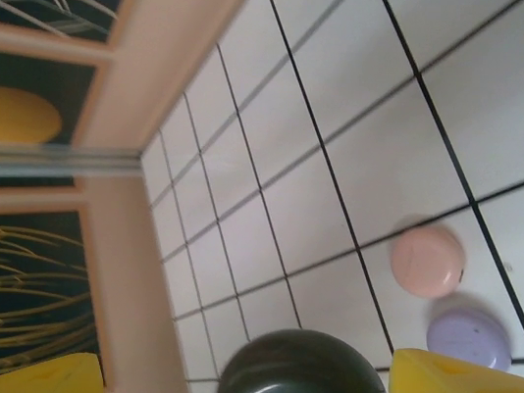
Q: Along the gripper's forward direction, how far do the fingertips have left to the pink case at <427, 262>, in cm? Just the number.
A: 15.5
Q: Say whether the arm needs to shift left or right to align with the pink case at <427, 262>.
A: right
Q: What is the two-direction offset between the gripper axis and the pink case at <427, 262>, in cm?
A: right by 12.6, down by 6.4
